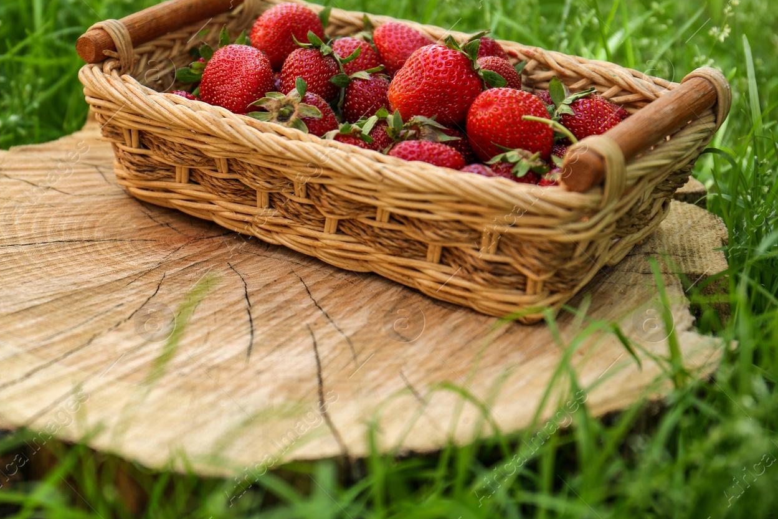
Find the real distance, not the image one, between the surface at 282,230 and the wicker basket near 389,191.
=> Somewhere around 6.8 cm.
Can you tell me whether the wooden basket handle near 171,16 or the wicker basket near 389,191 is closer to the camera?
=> Going with the wicker basket.
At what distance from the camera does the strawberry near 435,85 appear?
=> I'd estimate 55.4 cm.
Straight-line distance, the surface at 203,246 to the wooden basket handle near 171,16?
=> 12.7 cm
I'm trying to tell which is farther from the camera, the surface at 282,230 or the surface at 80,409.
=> The surface at 282,230 sits farther back.
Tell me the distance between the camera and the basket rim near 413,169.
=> The camera is 50.4 cm from the basket rim near 413,169.
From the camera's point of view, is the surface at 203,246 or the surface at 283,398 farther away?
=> The surface at 203,246.
